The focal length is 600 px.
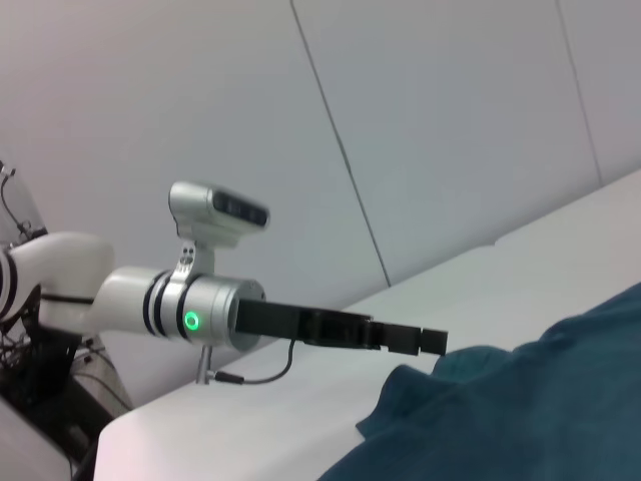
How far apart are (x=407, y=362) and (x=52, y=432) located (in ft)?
4.692

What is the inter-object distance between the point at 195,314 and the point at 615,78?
0.778 meters

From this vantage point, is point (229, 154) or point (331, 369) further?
point (229, 154)

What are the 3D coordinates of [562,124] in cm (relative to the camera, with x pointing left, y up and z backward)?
(-36.1, 18.0, -93.5)

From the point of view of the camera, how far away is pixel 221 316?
1.555 feet

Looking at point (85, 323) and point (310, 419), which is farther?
point (310, 419)

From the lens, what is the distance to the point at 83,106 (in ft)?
2.491

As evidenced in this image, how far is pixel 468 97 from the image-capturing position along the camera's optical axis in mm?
887

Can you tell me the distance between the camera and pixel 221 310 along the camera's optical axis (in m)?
0.475

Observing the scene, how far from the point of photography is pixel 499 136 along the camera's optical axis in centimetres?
91.2

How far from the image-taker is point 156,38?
2.500ft

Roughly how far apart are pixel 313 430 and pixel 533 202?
54.3cm

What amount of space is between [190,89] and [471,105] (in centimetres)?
40.0

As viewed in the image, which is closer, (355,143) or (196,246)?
(196,246)

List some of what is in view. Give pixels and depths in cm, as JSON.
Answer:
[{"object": "grey panelled wall", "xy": [421, 120], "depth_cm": 87.5}]

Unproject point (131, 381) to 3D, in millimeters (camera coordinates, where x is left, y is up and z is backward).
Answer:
(268, -191, -842)

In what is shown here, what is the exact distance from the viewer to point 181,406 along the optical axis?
77.5cm

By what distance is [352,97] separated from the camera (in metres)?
0.842
